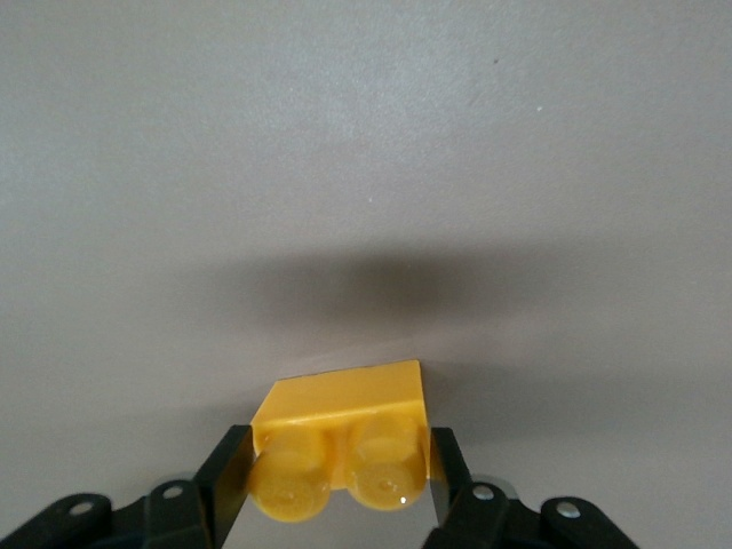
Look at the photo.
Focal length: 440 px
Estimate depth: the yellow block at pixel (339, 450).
152 mm

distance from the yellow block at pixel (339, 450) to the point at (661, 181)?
155 mm

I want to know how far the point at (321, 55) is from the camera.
162 mm

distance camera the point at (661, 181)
166 mm

